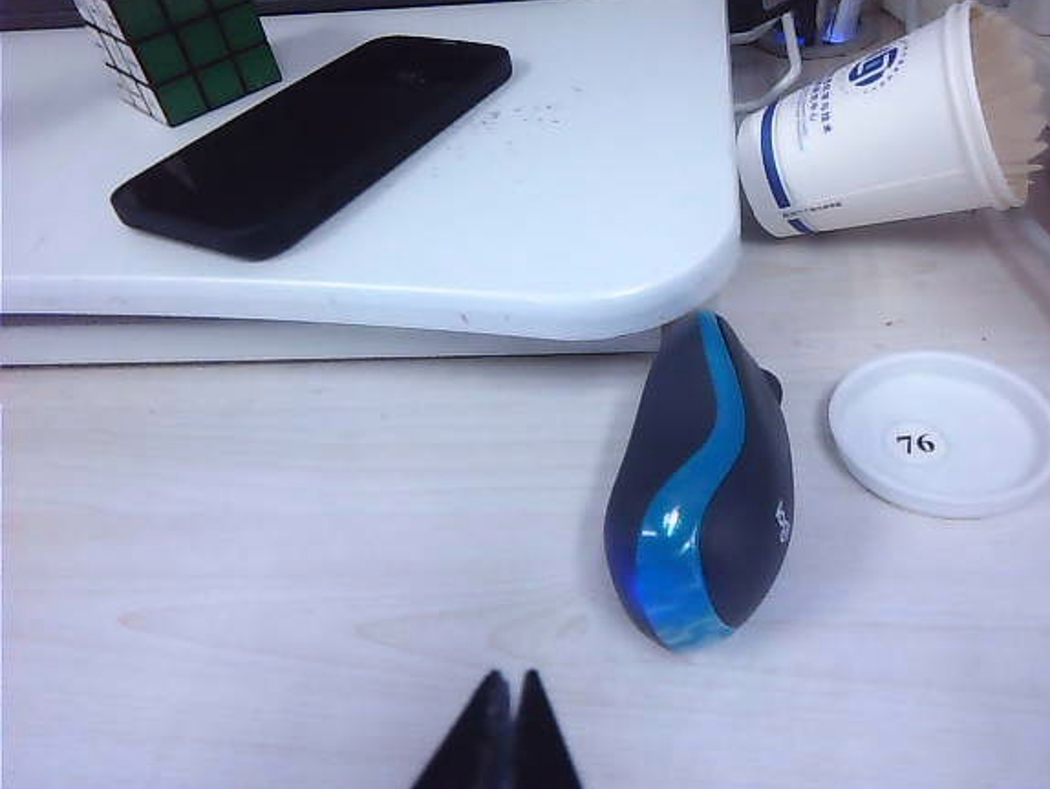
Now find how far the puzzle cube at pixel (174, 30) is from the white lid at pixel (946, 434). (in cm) 35.0
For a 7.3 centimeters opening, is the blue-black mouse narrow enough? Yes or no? Yes
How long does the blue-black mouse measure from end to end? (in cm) 7.9
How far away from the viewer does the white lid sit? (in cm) 27.3
